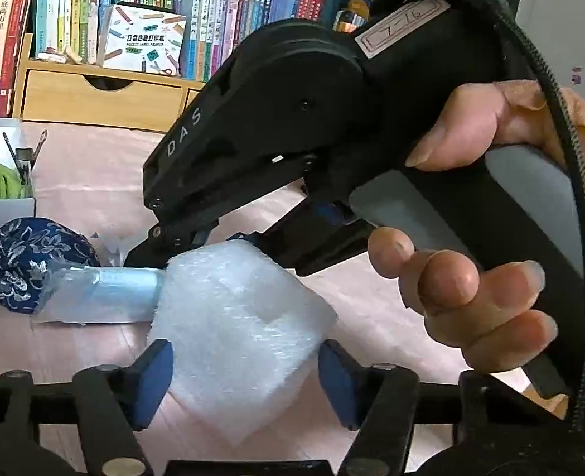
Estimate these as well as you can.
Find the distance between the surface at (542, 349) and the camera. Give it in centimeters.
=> About 8.0 cm.
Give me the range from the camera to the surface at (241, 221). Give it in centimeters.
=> About 35.7 cm.
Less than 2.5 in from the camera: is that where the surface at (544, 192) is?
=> No.
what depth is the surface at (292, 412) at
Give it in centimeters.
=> About 17.2 cm.
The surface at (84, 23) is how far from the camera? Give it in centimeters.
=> About 50.8 cm.
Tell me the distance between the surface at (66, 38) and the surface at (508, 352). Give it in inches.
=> About 25.7 in.
